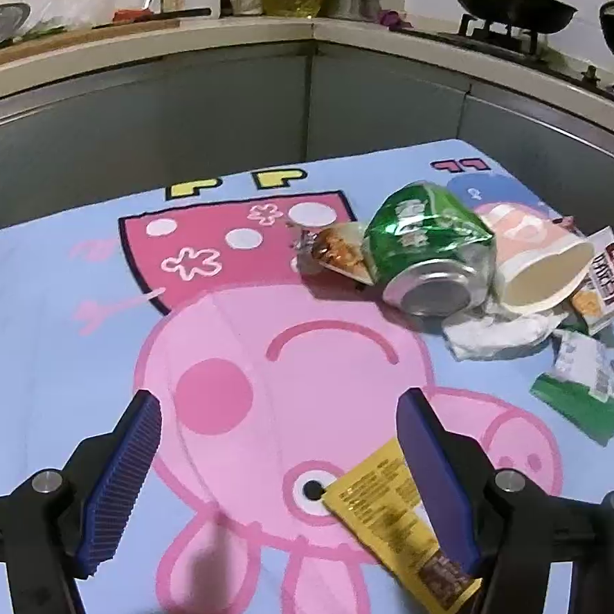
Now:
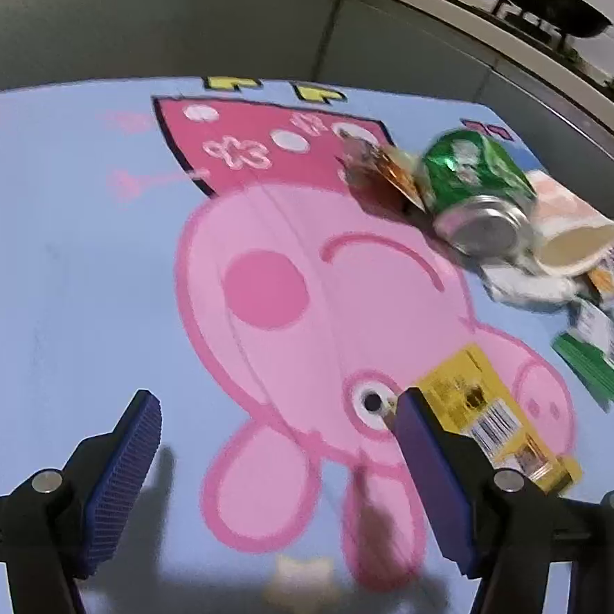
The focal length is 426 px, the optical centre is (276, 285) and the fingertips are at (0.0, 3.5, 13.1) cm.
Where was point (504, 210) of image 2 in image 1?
[448, 270]
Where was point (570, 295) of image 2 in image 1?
[547, 331]
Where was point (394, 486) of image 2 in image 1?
[334, 566]
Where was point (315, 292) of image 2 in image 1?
[258, 392]
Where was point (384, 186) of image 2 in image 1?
[326, 271]
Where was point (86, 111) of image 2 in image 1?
[61, 245]
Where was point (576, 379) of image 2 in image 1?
[563, 420]
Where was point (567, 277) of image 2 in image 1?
[542, 313]
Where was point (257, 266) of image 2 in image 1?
[205, 376]
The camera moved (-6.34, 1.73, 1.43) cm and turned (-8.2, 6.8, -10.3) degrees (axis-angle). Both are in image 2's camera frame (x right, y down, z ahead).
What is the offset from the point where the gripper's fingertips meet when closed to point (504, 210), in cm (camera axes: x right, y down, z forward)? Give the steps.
In image 1: (448, 270)
Lens distortion: too large to triangulate
Estimated depth: about 23.1 cm
Right of the camera: about 14.0 cm
Down from the camera: about -4.6 cm
Offset = (right, down, depth) - fingertips = (14.0, -4.6, 23.1) - (0.0, 3.5, 13.1) = (14.0, -8.1, 10.0) cm
Between the fingers? no
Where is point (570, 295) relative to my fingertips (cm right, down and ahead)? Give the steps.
In image 1: (547, 331)
Lens distortion: too large to triangulate
Estimated depth: about 25.4 cm
Right of the camera: about 21.2 cm
Down from the camera: about 0.7 cm
Offset = (right, down, depth) - fingertips = (21.2, 0.7, 25.4) - (0.0, 3.5, 13.1) = (21.2, -2.8, 12.3) cm
Between the fingers? no
